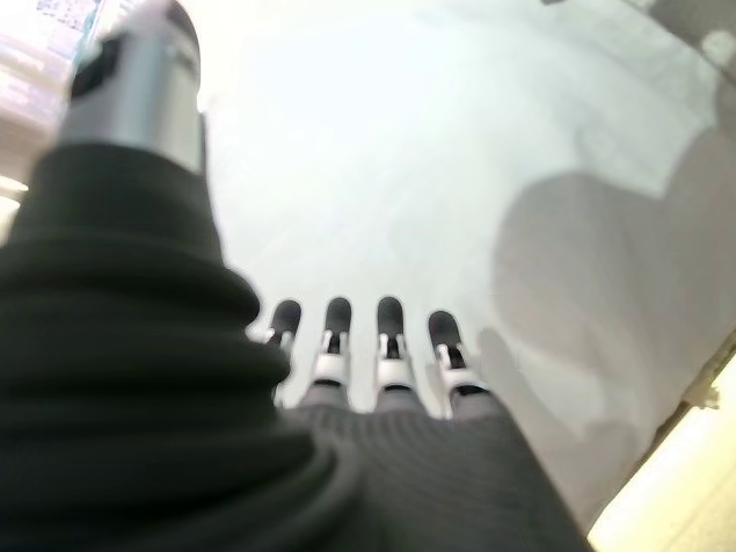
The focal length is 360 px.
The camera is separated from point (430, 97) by 15.0 in.
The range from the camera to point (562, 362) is 13.1 in.
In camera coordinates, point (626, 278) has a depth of 12.6 in.
